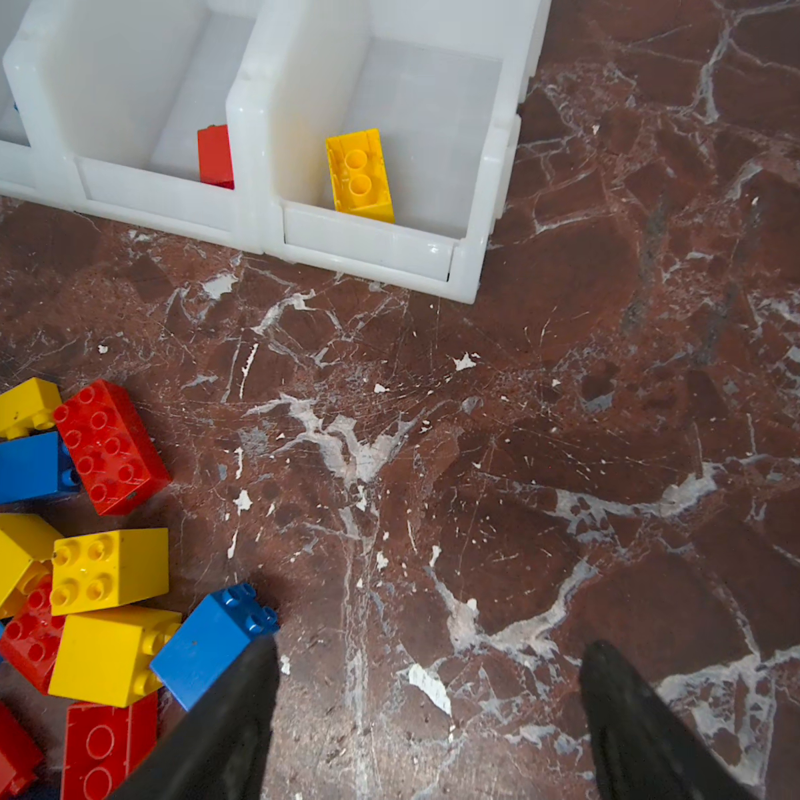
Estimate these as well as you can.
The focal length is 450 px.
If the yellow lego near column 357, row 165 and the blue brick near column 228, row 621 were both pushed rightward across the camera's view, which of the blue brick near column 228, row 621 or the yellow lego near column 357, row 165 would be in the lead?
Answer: The yellow lego.
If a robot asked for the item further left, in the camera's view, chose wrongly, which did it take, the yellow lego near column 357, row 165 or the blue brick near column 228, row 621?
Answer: The yellow lego.
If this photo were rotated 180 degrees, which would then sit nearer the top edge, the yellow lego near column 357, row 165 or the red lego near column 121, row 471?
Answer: The red lego.
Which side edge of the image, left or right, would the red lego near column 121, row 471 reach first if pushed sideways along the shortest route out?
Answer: Left.
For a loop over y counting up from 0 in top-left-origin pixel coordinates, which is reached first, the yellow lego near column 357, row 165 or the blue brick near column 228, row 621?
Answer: The yellow lego.
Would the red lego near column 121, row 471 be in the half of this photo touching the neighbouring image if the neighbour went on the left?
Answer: Yes.
